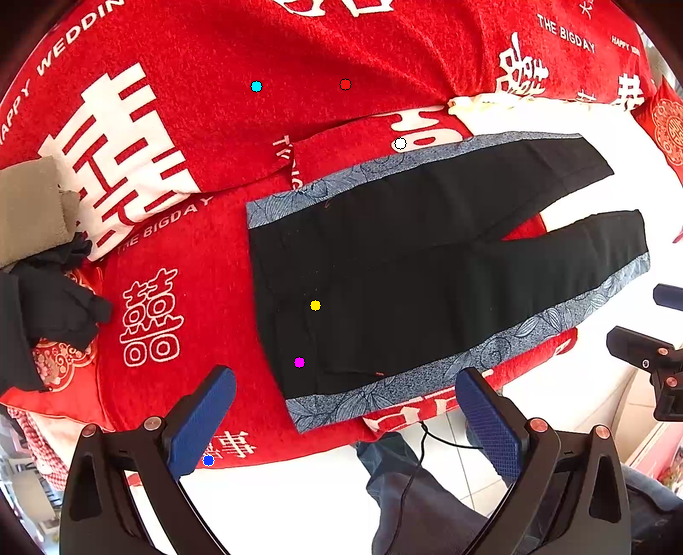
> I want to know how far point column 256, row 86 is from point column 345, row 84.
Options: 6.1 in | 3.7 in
6.1 in
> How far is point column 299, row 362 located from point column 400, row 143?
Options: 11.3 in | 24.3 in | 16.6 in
16.6 in
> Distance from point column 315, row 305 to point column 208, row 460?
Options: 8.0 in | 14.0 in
14.0 in
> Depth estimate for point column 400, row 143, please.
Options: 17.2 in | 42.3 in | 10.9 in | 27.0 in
17.2 in
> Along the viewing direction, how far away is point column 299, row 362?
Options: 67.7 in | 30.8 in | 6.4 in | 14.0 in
14.0 in
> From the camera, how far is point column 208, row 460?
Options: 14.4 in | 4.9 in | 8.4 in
14.4 in
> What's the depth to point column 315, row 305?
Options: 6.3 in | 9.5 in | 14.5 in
14.5 in
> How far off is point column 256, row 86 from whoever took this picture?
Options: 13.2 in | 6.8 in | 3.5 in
13.2 in
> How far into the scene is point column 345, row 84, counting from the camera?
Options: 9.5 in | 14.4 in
14.4 in
